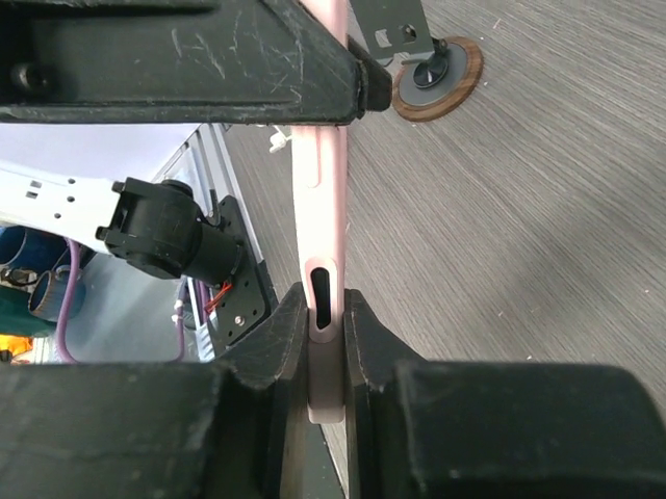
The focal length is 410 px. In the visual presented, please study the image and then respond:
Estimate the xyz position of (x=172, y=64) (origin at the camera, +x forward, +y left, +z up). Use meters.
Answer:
(0.089, 0.036, 0.041)

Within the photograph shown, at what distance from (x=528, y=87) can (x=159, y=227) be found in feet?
1.125

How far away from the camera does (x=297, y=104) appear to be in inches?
3.48

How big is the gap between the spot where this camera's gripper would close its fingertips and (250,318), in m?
0.297

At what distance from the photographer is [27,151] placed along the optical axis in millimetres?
601

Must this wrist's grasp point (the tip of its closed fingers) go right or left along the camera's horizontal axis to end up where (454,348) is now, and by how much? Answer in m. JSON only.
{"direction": "right", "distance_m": 0.090}

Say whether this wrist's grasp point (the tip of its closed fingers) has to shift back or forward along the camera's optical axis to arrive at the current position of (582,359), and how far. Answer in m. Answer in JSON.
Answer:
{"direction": "forward", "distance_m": 0.096}

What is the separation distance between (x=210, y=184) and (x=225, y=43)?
0.531 m

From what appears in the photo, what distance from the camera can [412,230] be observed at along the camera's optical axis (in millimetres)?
353

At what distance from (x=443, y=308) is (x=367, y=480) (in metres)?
0.262

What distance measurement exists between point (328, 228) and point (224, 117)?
0.120 ft

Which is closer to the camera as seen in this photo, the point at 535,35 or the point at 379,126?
the point at 535,35

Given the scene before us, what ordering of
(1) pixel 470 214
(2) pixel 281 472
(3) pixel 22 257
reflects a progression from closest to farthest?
(2) pixel 281 472, (1) pixel 470 214, (3) pixel 22 257

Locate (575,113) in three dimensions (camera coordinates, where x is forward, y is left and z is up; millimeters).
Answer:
(300, -180, 101)

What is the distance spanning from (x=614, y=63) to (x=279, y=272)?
1.120 ft

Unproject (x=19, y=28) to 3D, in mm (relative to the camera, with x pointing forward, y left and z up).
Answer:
(87, 67, 47)

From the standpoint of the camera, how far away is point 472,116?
0.356 metres

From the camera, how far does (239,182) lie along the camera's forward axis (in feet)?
1.798

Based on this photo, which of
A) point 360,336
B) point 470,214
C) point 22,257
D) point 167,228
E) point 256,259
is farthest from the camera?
point 22,257

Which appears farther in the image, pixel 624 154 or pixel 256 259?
pixel 256 259

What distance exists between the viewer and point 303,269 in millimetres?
110

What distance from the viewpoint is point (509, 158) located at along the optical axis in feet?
1.053

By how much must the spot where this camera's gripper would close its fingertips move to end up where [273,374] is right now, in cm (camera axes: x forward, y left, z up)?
(-7.9, 0.8, -0.4)

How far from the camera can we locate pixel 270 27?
0.085 meters

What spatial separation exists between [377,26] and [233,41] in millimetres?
304

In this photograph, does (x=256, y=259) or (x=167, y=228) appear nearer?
(x=167, y=228)

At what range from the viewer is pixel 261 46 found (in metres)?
0.086
